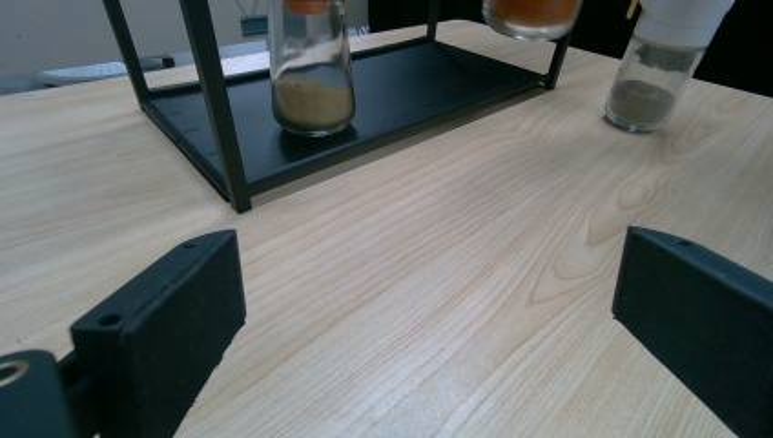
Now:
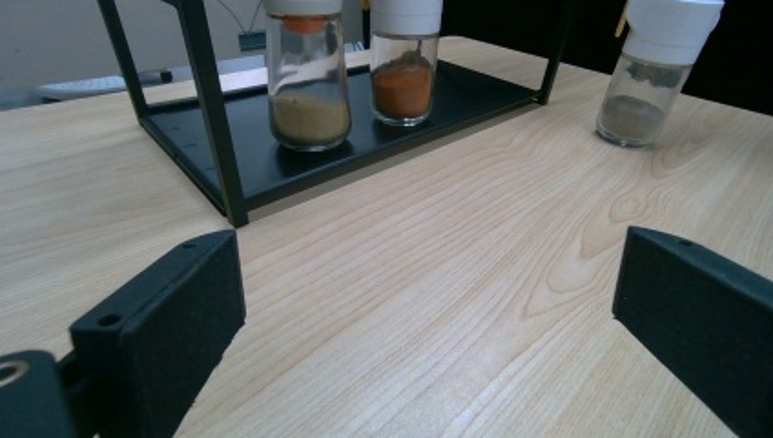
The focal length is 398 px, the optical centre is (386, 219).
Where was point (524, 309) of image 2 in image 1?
[530, 295]
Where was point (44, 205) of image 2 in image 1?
[46, 190]
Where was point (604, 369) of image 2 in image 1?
[611, 356]
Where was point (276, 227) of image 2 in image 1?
[279, 212]
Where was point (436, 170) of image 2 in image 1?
[441, 156]
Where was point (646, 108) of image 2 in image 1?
[656, 92]
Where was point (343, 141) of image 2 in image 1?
[346, 126]
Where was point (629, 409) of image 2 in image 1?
[637, 396]
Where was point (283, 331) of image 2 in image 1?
[287, 316]
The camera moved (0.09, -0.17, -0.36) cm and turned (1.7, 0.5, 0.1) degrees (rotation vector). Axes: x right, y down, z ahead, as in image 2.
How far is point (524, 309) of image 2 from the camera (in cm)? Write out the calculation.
Same point in image 1: (530, 295)
Lens distortion: small
Corrected for the turn = (530, 295) rotated by (-1.7, -0.5, -0.1) degrees = (527, 307)
Parallax in x = 527 - 524 = 3 px, too small to triangulate
Depth: about 23.6 cm
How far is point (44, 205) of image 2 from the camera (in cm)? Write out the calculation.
Same point in image 1: (46, 190)
Lens distortion: small
Corrected for the turn = (46, 190) rotated by (-1.7, -0.5, -0.1) degrees = (40, 202)
Parallax in x = 40 - 44 = -4 px, too small to triangulate
Depth: about 29.6 cm
